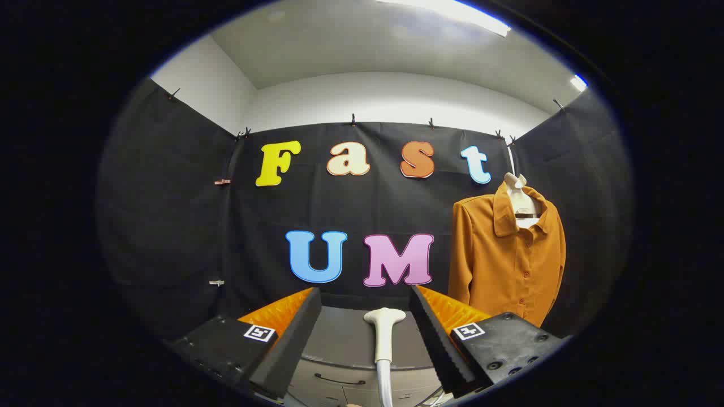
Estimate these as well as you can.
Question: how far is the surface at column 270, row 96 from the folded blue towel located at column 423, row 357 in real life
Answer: No folded blue towel in view, so I can't say.

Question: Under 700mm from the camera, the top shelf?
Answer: I can't see the top shelf here.

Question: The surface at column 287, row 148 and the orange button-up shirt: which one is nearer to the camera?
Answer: The orange button-up shirt is the nearer one.

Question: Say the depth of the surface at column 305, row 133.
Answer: I'd say 1035mm.

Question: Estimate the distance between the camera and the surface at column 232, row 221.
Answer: Its depth is about 930mm.

